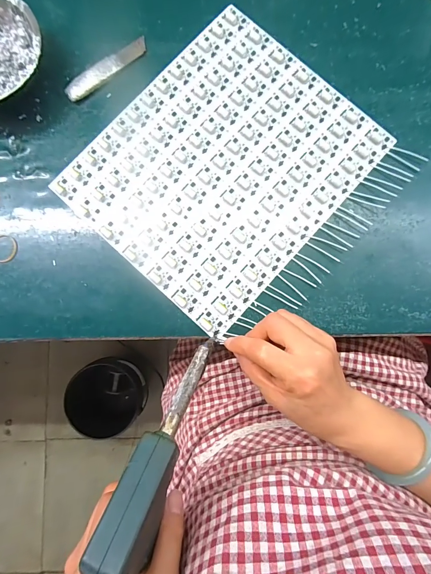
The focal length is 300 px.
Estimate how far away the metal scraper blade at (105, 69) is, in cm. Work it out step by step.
Edge pixels: (67, 97), (144, 40)
True span: about 10.6 cm
Apparent span = sqrt((144 - 67)^2 + (97 - 40)^2) = 96 px
Depth = focal length * true span / apparent span = 300 * 10.6 / 96 = 33.1 cm
